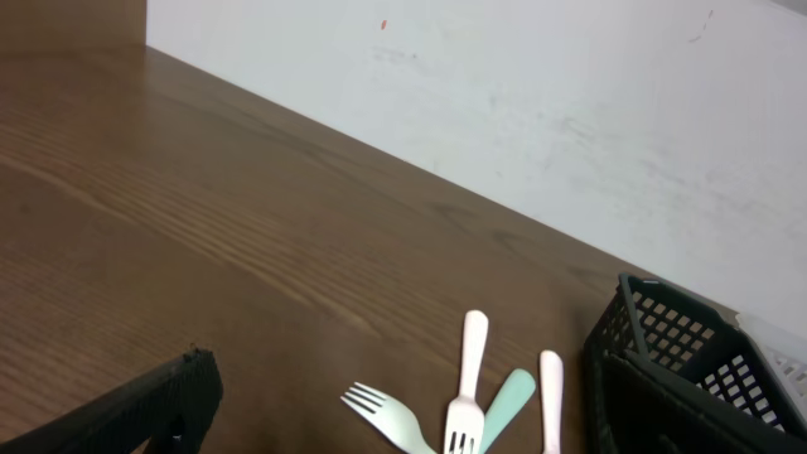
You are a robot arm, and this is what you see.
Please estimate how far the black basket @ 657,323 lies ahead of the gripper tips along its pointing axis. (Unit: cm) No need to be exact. 23 cm forward.
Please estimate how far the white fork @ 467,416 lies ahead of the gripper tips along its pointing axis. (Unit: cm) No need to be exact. 14 cm forward.
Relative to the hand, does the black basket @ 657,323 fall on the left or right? Looks like right.
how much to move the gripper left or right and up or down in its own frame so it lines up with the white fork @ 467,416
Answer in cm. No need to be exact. Move the gripper 4 cm right and 19 cm down.
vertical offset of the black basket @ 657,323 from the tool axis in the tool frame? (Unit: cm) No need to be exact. Move 17 cm down.
